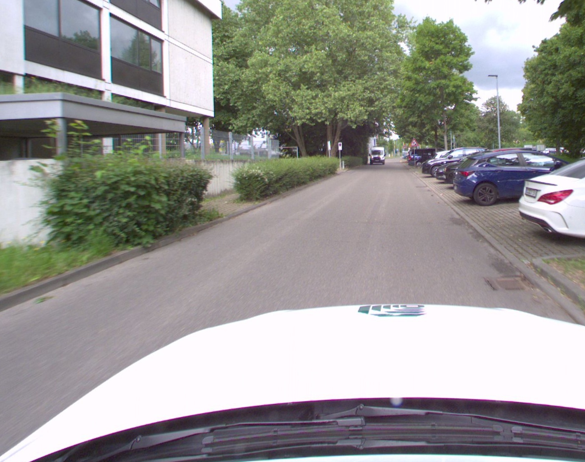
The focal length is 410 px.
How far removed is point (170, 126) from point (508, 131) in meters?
47.7

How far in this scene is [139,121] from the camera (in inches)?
346

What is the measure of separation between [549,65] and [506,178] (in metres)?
21.1

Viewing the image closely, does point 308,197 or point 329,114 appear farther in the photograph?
point 329,114

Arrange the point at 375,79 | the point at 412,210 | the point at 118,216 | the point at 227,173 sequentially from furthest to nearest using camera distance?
the point at 375,79, the point at 227,173, the point at 412,210, the point at 118,216

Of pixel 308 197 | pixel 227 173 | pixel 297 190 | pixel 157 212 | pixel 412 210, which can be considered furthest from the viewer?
pixel 297 190

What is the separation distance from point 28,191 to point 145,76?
10922 mm

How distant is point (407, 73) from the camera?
1064 inches

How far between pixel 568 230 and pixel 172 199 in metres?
6.67

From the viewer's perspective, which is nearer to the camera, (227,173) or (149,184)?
(149,184)

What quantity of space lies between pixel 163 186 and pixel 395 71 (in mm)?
34432

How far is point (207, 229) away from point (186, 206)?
655mm

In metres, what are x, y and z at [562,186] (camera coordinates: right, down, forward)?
(4.01, -0.57, 5.36)

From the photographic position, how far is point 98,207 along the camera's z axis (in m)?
6.91

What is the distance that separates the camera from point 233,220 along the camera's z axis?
1050 cm

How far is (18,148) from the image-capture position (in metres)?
11.4

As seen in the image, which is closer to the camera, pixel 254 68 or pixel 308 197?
pixel 308 197

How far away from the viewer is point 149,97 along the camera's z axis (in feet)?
55.4

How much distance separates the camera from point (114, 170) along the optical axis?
687 centimetres

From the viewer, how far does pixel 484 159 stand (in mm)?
10261

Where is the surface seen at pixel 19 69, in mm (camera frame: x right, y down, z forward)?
(-6474, -3969, 11113)

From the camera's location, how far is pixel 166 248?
7763mm

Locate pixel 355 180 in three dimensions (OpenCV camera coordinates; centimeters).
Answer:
(383, -293, 2413)
